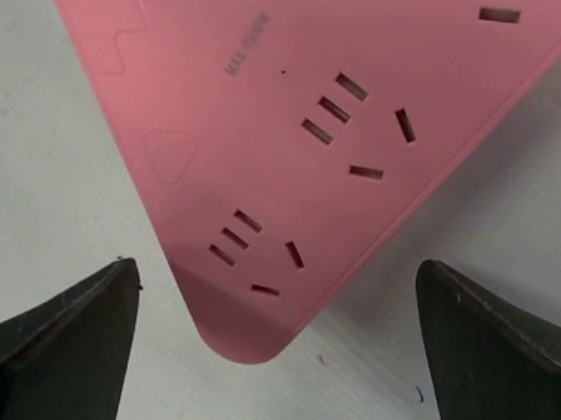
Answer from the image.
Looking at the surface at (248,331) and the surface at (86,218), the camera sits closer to the surface at (248,331).
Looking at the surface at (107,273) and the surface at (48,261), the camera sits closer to the surface at (107,273).
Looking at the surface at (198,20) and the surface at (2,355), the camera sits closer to the surface at (2,355).
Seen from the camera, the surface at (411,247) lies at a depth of 16.2 cm.
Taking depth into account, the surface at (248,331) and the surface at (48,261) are 11.7 cm apart.
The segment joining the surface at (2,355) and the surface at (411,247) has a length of 10.9 cm.
